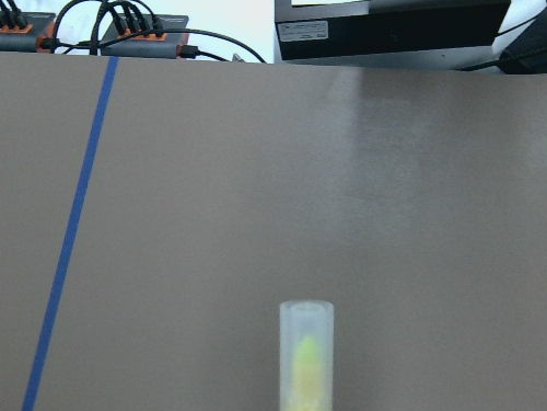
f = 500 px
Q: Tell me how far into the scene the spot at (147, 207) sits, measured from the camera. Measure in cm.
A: 43.5cm.
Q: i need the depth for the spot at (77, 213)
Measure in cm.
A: 44.2cm.
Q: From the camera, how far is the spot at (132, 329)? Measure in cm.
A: 40.6cm.
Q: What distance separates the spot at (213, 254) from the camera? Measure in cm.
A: 41.5cm.
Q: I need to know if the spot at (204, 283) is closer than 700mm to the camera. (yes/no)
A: Yes.
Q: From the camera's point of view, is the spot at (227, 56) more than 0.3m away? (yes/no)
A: Yes.
